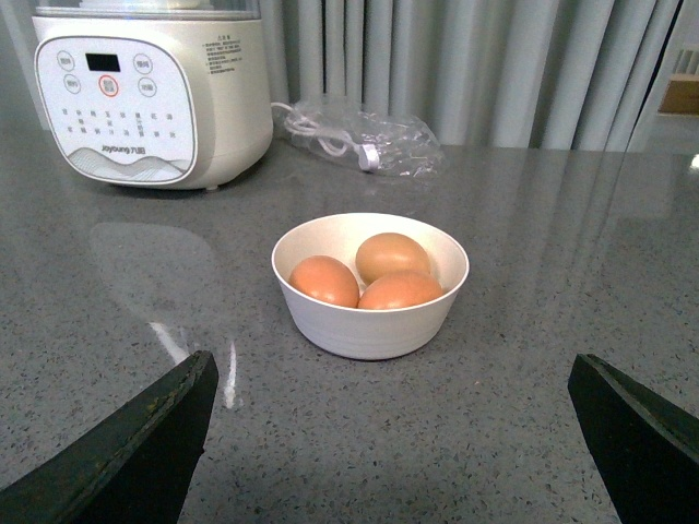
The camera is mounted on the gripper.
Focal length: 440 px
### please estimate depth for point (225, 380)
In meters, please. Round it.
It's roughly 0.24 meters from the lens.

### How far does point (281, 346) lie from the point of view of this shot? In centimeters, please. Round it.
Somewhere near 27 centimeters.

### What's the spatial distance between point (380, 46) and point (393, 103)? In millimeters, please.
Best guess: 82 millimeters.

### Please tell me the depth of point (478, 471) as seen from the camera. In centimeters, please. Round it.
Somewhere near 19 centimeters.

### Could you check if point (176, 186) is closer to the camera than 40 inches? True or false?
true

